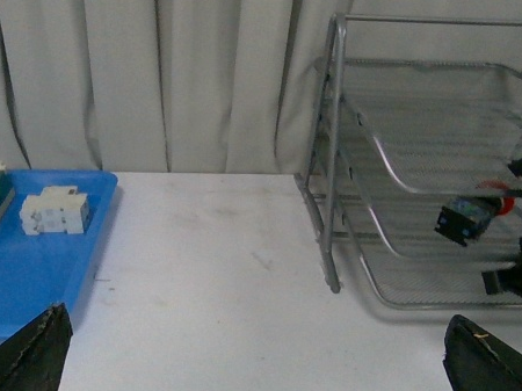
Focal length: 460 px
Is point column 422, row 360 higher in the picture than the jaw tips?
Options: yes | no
no

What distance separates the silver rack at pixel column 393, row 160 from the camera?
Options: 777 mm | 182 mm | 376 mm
376 mm

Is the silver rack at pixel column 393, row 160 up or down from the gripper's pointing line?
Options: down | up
down

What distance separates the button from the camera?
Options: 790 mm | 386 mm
386 mm

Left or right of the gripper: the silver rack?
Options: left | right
right

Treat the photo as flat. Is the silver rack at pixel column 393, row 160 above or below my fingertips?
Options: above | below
above

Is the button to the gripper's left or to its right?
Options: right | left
right

